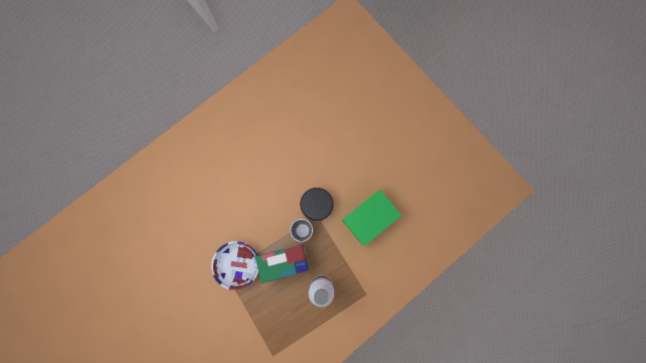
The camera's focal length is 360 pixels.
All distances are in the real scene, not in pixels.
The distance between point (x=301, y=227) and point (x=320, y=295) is 9.0 inches.
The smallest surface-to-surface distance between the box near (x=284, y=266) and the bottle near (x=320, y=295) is 1.1 inches.
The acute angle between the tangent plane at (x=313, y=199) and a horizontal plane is 0 degrees.
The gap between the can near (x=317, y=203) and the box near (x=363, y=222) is 1.3 inches.
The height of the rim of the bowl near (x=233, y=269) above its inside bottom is 1.2 inches.
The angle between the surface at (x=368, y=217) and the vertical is 90 degrees.
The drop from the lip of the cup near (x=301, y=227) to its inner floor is 2.0 inches.
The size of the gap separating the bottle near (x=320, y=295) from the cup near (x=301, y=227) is 3.6 inches.
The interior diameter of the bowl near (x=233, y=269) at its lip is 4.3 inches.
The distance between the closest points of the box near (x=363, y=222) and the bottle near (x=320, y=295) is 4.5 inches.
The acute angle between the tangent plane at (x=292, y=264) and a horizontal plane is 0 degrees.
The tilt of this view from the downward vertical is 9 degrees.
